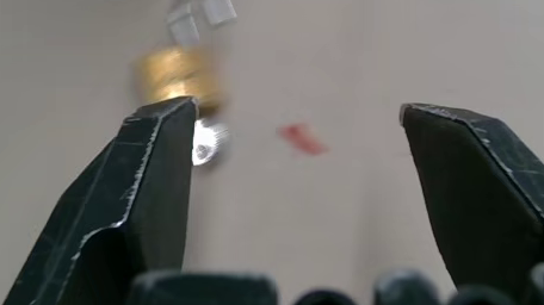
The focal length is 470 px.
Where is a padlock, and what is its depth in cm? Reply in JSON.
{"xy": [178, 70], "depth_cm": 16.2}
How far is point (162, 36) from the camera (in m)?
0.173
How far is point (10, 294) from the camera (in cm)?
5.5
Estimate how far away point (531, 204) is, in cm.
6.3
